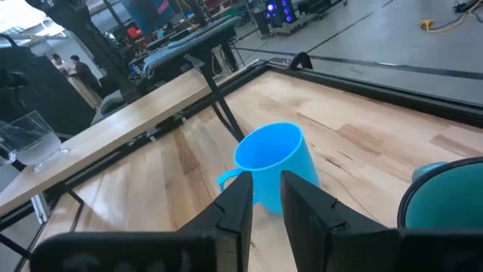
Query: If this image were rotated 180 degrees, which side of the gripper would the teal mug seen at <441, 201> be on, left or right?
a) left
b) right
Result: a
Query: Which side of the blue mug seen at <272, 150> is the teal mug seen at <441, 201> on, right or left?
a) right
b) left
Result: a
